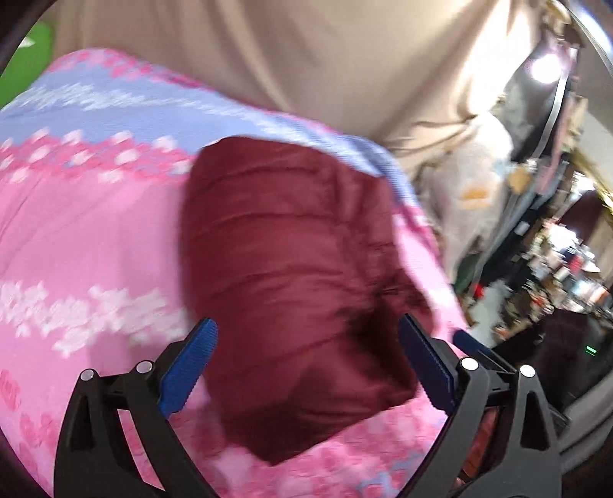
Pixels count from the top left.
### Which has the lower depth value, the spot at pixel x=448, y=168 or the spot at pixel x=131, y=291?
the spot at pixel x=131, y=291

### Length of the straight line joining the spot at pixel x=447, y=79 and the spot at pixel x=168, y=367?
0.876 m

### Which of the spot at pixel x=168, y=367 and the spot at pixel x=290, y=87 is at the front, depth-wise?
the spot at pixel x=168, y=367

